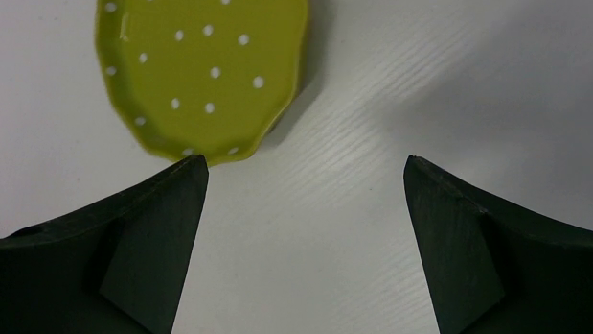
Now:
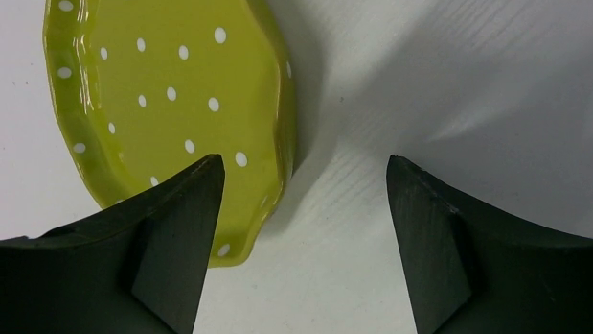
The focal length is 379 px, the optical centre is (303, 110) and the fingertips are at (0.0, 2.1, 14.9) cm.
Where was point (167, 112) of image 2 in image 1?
[200, 45]
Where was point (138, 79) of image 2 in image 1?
[179, 17]
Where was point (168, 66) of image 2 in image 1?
[209, 9]
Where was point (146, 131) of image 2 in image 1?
[177, 60]
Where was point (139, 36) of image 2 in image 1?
out of view
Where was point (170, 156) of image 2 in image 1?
[194, 82]
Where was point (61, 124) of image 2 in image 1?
[98, 50]
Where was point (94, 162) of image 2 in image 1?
[122, 84]
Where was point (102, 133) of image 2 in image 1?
[133, 61]
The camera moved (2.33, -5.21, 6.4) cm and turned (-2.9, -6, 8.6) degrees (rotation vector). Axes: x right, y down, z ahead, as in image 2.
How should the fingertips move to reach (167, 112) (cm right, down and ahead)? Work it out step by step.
Same point in image 1: (200, 45)
Lens distortion: small
With the camera's turn undone = (200, 45) rotated by (2.9, 6, -8.6) degrees = (231, 40)
Parallax in y = 40 - 112 = -72 px
Pixels from centre = 40 - 110 = -70 px
Depth = (focal length × move down - pixels from centre × move ahead) / parallax = (379 × (-5.21) - (-70) × 6.4) / (-72) = (-1974.59 - (-448)) / (-72) = -1526.59 / (-72) = 21.2 cm
Right of the camera = (x - centre x) × depth / focal length = (167 - 303) × 21.2 / 379 = -7.6 cm
Down from the camera = (y - centre y) × depth / focal length = (112 - 110) × 21.2 / 379 = 0.1 cm
Offset = (right, down, depth) - fingertips = (-7.6, 0.1, 21.2) - (0.0, 2.1, 14.9) = (-7.6, -2.0, 6.3) cm
Between the fingers? no
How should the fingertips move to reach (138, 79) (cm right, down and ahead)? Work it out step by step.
Same point in image 1: (179, 17)
Lens distortion: small
With the camera's turn undone = (179, 17) rotated by (2.9, 6, -8.6) degrees = (207, 16)
Parallax in x = 207 - 138 = 69 px
Pixels from centre = 207 - 303 = -96 px
Depth = (focal length × move right - pixels from centre × move ahead) / parallax = (379 × 2.33 - (-96) × 6.4) / 69 = (883.07 - (-614.4)) / 69 = 1497.47 / 69 = 21.7 cm
Right of the camera = (x - centre x) × depth / focal length = (138 - 303) × 21.7 / 379 = -9.4 cm
Down from the camera = (y - centre y) × depth / focal length = (79 - 110) × 21.7 / 379 = -1.8 cm
Offset = (right, down, depth) - fingertips = (-9.4, -1.8, 21.7) - (0.0, 2.1, 14.9) = (-9.4, -3.9, 6.8) cm
Between the fingers? no
